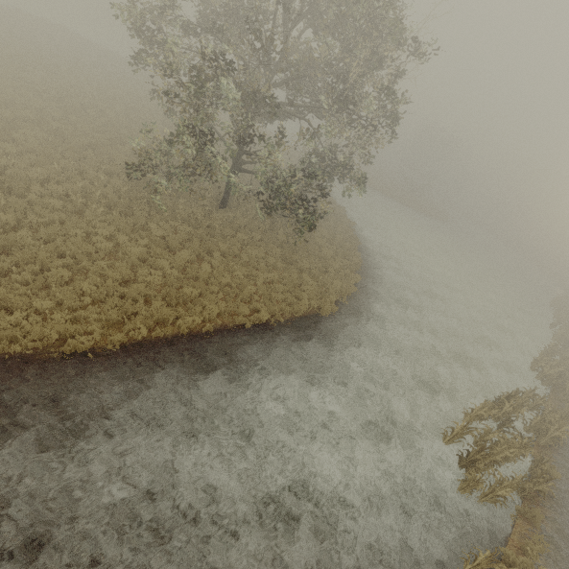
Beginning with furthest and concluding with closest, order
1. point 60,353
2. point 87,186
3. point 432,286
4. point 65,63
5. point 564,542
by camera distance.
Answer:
point 65,63 → point 432,286 → point 87,186 → point 564,542 → point 60,353

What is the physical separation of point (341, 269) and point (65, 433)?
1620cm

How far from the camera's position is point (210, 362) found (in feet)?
36.0

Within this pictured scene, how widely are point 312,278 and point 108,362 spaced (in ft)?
36.0

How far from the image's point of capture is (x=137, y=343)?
10255mm

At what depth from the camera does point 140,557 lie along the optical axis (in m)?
6.67

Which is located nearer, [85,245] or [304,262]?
[85,245]

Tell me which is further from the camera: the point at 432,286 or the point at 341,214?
the point at 341,214

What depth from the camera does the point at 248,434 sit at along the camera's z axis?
9.66 metres

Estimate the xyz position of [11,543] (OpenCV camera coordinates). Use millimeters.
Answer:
(-5168, 4924, 6116)

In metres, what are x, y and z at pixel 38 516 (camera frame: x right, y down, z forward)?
(-4.99, 4.73, 6.52)

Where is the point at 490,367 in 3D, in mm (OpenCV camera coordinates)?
(13589, 5408, 19906)

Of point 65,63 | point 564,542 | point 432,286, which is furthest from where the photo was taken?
point 65,63

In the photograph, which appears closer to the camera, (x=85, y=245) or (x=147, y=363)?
(x=147, y=363)

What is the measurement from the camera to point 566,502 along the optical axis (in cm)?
1220

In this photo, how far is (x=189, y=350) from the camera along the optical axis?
430 inches

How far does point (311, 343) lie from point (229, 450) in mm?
6070

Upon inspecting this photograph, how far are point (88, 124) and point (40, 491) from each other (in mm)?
22589

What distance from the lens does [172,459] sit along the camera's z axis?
326 inches

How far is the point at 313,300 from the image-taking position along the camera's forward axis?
51.4 ft
